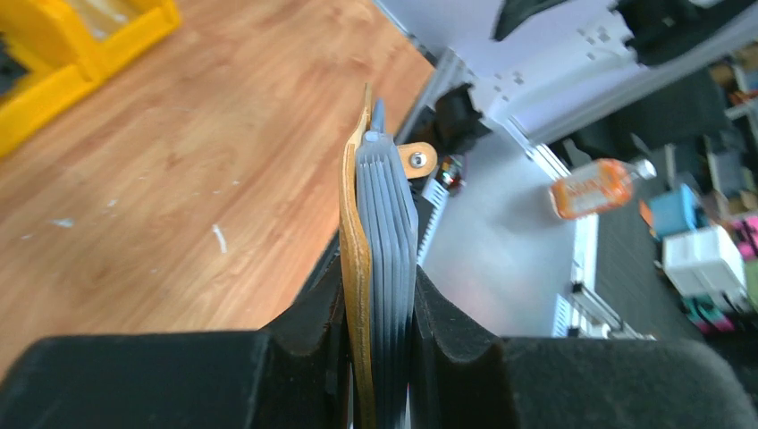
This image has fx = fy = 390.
Width of the orange bottle at pixel (595, 189) please. Round it.
10 cm.
